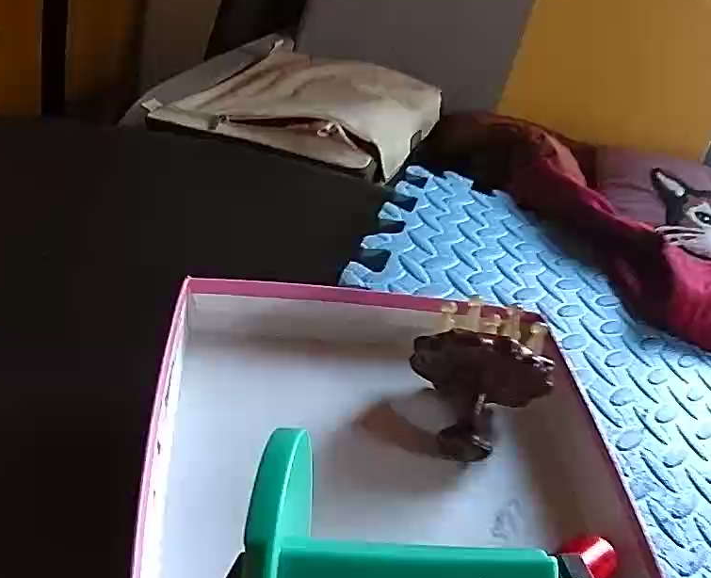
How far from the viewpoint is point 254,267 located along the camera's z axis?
1.181 ft

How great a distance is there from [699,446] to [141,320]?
1.094 ft

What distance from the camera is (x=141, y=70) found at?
53.37 inches

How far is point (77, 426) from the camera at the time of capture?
0.788ft

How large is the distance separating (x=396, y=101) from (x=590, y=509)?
59.7cm

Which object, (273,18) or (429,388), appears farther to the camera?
(273,18)

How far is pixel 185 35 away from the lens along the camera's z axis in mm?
1307

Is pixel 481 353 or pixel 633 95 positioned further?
pixel 633 95

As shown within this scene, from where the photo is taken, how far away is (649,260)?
1.361 feet

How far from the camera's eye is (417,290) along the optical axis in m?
0.36

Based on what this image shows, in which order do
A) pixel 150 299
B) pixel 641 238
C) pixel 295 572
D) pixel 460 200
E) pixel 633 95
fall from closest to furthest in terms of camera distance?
pixel 295 572, pixel 150 299, pixel 641 238, pixel 460 200, pixel 633 95

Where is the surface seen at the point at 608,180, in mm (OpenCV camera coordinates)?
(392, -187, 850)

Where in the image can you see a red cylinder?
(596,556)

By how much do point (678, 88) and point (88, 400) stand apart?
1007mm

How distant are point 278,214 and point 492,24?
69.9 cm

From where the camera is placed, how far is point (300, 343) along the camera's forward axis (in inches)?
11.33

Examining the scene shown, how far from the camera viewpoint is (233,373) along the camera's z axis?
267 mm

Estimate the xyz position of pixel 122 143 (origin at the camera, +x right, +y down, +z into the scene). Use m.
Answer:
(-0.216, -0.144, 0.503)
